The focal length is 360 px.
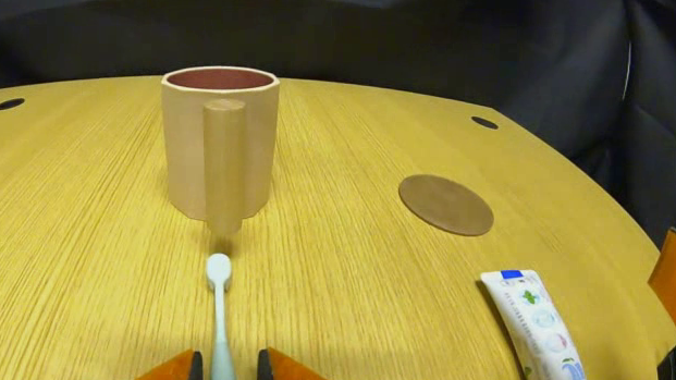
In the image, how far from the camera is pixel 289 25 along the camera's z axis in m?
0.525

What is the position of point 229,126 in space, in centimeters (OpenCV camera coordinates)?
(-4.5, -3.1, 14.1)

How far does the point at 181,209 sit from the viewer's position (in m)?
0.211

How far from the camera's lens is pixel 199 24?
0.487 metres

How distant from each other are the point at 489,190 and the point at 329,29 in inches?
15.92

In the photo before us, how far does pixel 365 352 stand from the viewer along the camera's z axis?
15.3 centimetres

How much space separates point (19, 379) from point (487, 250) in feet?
0.993

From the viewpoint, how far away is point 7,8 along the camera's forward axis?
332mm

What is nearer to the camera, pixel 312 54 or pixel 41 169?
pixel 41 169

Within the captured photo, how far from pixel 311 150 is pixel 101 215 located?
19.8 centimetres

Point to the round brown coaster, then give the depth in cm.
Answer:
[445, 206], 28.4 cm

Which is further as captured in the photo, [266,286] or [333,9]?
[333,9]

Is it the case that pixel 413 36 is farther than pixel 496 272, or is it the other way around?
pixel 413 36

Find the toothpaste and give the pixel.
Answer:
(540,355)

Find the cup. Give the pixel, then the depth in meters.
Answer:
(220,145), 0.144 meters

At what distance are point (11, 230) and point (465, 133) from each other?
527mm

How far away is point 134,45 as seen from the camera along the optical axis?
0.474 m

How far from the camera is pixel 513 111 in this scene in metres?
0.716

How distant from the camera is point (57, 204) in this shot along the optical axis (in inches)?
7.45

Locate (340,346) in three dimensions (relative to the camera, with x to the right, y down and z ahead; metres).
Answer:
(0.005, 0.084, 0.153)
